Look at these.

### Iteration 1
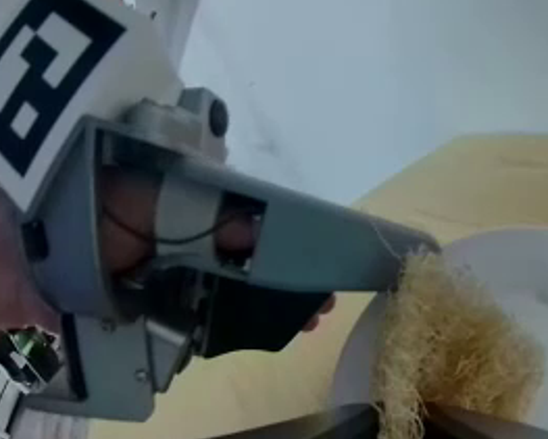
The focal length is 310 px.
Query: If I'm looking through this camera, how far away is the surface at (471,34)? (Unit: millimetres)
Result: about 299 millimetres
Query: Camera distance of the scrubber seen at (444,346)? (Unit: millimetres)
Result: about 91 millimetres
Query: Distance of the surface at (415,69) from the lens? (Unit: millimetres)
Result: about 408 millimetres
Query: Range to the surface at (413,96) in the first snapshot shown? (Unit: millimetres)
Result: about 442 millimetres
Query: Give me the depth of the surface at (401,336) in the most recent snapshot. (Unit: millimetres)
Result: about 94 millimetres

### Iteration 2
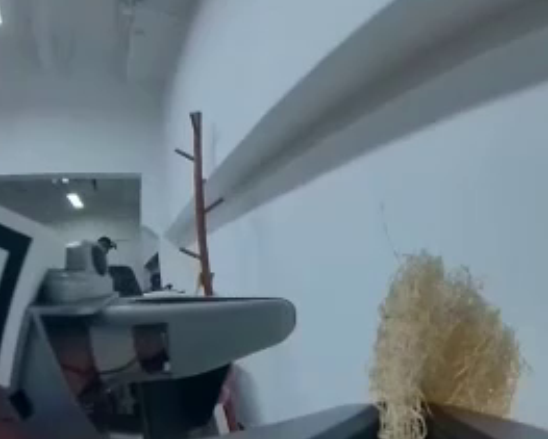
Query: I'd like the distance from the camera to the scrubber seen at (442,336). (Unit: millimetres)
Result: about 90 millimetres
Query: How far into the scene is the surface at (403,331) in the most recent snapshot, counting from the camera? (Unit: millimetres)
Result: about 93 millimetres
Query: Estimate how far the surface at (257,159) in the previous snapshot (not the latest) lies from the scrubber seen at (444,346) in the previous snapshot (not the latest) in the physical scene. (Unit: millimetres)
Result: about 1335 millimetres
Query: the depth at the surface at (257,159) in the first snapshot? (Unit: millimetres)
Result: about 1386 millimetres
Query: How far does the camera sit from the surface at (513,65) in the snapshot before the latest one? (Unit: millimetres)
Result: about 271 millimetres
